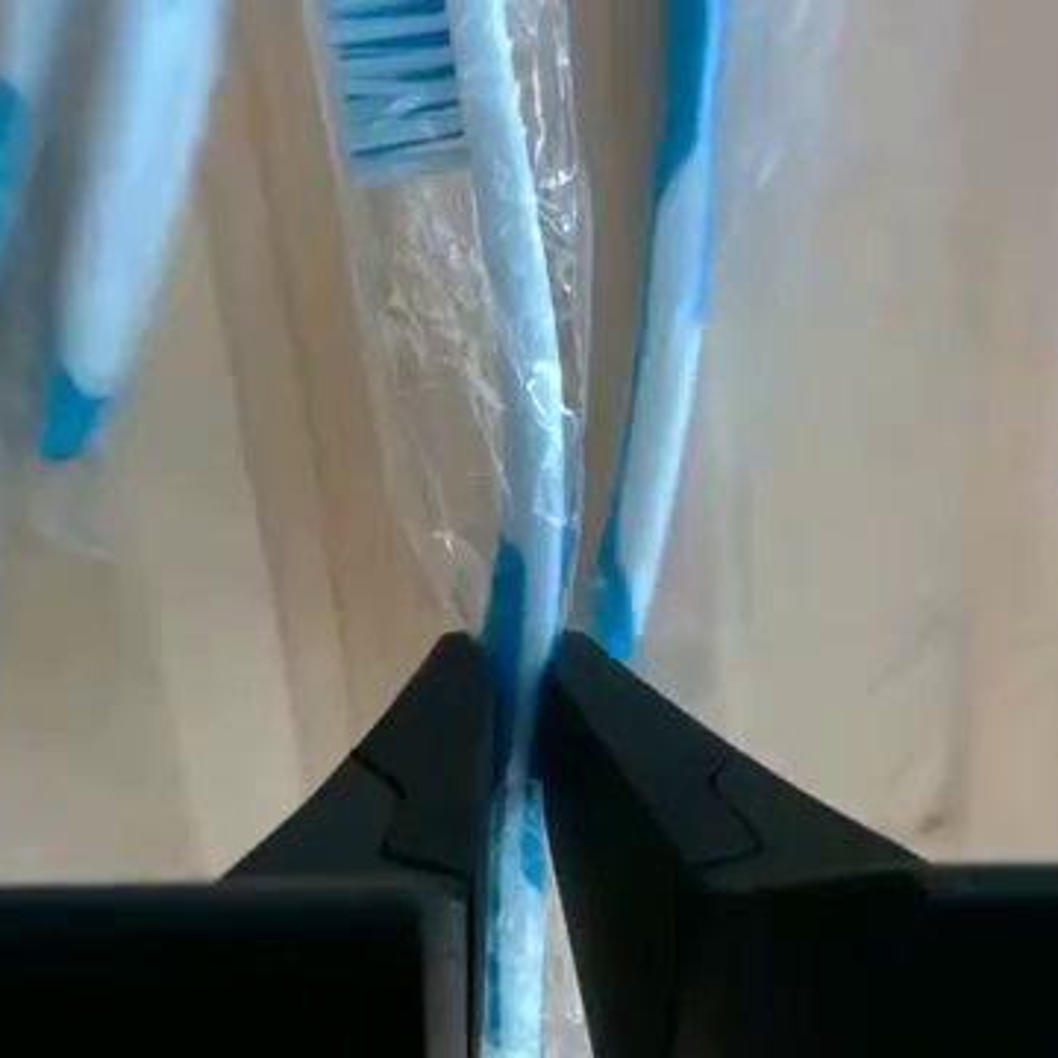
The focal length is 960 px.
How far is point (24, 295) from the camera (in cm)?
13.0
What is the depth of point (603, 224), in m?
0.142
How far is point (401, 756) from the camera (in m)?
0.075
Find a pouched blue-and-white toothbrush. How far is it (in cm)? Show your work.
Location: (160, 63)
Opposite edges: (71, 218), (172, 237)
Apparent span = √((172 - 71)² + (237 - 218)²) = 103 px
Physical span ≈ 1.3 cm
Distance = focal length × physical span / apparent span = 960 × 1.3 / 103 = 12.1 cm
